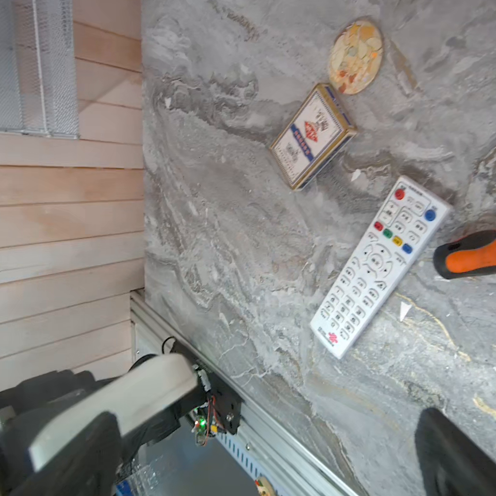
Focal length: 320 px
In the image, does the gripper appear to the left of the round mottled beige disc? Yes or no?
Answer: Yes.
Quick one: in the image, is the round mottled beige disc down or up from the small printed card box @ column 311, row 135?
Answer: Up.
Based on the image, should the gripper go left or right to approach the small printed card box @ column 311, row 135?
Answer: Right.
